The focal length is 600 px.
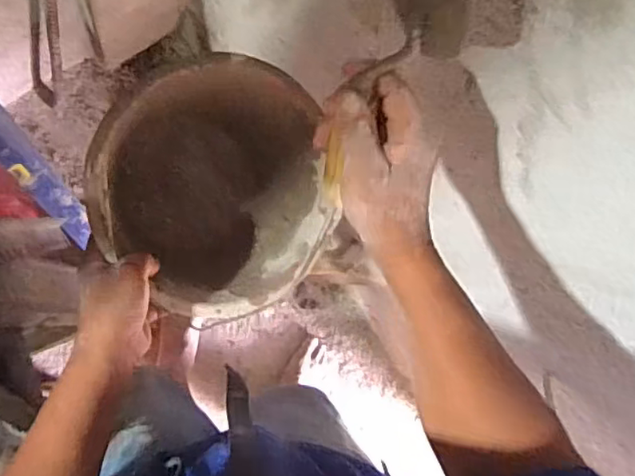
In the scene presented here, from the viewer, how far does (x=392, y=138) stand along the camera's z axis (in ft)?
1.426

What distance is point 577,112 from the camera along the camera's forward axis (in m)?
0.462

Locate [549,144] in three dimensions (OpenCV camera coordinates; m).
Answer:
(0.181, -0.076, 0.514)

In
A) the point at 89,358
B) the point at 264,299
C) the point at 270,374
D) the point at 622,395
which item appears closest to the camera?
the point at 89,358

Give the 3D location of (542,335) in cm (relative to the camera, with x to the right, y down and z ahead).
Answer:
(24.5, 10.6, 74.1)

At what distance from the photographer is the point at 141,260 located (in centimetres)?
54.3

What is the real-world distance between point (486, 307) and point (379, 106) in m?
0.428

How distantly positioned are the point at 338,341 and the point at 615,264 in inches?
36.60

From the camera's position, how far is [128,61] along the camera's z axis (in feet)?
4.292

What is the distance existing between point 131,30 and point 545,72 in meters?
0.896

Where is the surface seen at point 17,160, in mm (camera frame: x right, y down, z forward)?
(-409, -105, 765)

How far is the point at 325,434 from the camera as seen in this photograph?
2.680 ft

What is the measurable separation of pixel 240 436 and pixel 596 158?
37.0 cm

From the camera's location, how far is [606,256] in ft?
1.815

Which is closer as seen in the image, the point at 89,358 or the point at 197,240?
the point at 89,358

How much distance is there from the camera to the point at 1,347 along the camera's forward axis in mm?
528

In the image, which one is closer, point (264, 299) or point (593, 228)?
point (593, 228)

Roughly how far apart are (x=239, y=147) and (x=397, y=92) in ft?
1.113

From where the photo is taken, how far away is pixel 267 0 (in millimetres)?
802

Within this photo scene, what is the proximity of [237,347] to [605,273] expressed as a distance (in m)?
0.925

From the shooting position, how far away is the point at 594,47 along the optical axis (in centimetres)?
41.2

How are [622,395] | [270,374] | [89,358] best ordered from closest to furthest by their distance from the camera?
1. [89,358]
2. [622,395]
3. [270,374]

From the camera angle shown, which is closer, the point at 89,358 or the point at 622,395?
the point at 89,358
